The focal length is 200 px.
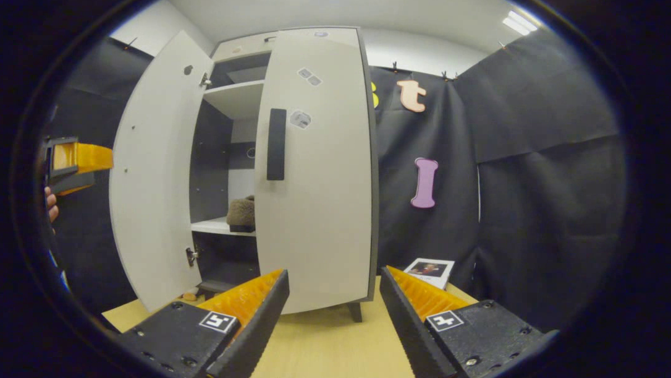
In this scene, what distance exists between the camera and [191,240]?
1.401 feet

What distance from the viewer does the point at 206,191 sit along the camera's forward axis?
535 mm

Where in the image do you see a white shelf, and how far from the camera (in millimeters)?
(222, 227), 455 millimeters

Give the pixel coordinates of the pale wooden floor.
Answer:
(330, 349)

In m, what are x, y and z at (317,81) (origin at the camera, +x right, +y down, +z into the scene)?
(-0.040, -0.287, 0.399)

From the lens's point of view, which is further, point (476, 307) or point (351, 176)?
point (351, 176)

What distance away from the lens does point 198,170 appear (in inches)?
19.13

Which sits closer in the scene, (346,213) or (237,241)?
(346,213)

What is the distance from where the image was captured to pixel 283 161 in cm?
35.2

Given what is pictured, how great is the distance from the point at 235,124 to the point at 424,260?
3.289 feet

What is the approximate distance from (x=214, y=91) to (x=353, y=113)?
0.421m

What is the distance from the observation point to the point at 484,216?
0.853 m

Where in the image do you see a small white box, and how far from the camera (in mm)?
[430,272], 565 mm

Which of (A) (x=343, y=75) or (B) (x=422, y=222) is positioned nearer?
(A) (x=343, y=75)

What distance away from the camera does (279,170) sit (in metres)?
0.350

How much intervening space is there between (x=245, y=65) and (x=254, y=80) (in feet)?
0.366

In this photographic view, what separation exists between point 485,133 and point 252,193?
1185 millimetres

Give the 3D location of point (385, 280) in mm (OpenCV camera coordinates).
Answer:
(38, 77, 129)

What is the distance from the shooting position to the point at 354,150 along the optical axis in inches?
16.64

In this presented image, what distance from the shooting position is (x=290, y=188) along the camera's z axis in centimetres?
36.9
